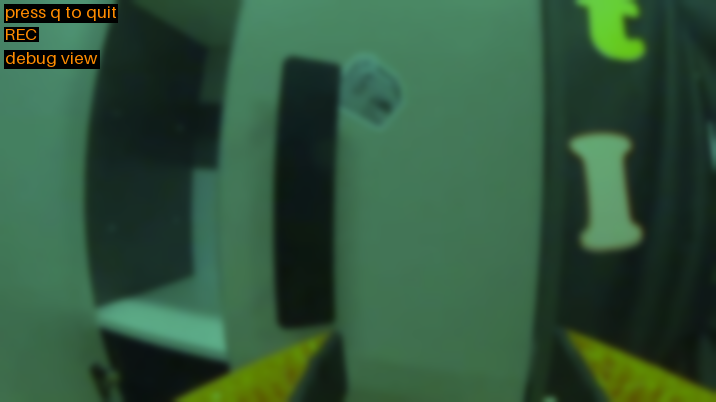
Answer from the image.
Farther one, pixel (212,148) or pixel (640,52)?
Pixel (640,52) sits farther back.

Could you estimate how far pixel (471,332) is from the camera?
Estimated at 0.348 m.

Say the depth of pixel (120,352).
About 0.485 m.

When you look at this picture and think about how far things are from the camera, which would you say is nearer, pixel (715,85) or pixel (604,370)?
Pretty sure it's pixel (604,370).

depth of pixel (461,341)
Estimated at 0.350 m.

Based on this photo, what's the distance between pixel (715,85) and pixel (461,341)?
The distance is about 1.020 m.

